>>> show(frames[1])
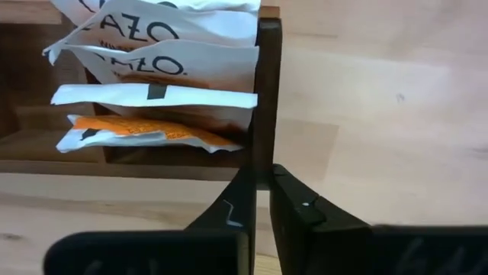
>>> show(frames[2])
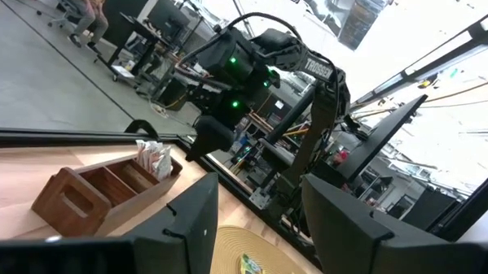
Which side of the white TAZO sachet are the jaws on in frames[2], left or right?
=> Right
